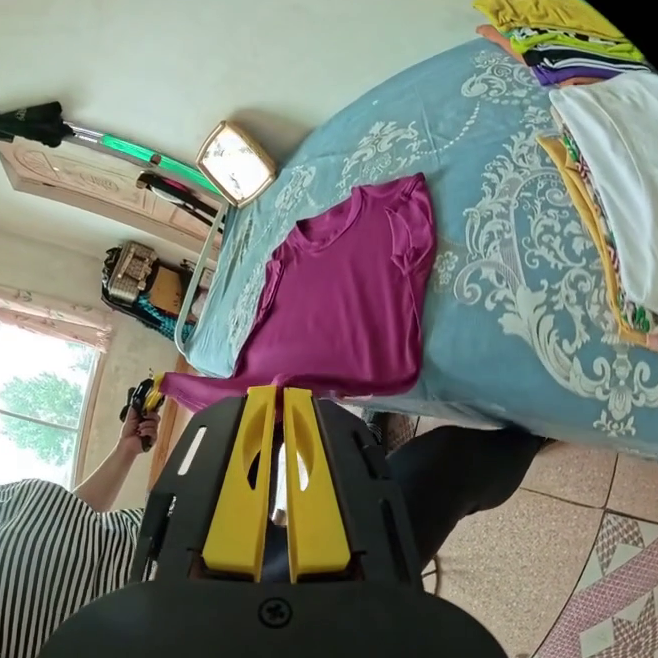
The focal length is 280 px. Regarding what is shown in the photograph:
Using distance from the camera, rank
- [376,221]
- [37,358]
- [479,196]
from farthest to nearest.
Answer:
[37,358] → [376,221] → [479,196]

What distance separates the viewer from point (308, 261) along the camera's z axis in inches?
29.63

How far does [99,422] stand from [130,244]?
217.5 cm

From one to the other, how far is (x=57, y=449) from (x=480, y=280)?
4.314 meters

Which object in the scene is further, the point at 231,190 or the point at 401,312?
the point at 231,190

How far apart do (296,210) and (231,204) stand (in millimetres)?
765

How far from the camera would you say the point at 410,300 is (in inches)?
17.97

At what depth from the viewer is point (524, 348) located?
0.297 meters

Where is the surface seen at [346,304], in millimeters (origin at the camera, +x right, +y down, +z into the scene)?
(35, -50, 572)

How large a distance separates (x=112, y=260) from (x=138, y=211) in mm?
617

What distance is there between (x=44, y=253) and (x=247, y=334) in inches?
136.35

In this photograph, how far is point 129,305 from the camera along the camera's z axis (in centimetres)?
243.4

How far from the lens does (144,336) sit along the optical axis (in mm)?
3015

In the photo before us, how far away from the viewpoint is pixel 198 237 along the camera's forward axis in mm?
2404

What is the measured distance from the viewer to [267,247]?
3.384ft

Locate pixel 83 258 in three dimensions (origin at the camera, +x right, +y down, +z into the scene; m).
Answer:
(-2.848, -1.048, 2.534)

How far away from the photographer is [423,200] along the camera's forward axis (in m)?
0.507

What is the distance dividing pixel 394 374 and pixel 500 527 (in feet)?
2.174

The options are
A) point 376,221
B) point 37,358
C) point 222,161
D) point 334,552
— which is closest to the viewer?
point 334,552

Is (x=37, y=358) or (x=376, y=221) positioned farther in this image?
(x=37, y=358)

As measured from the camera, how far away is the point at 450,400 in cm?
40.7

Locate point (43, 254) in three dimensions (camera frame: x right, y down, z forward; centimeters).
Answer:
(-324.4, -115.1, 218.8)
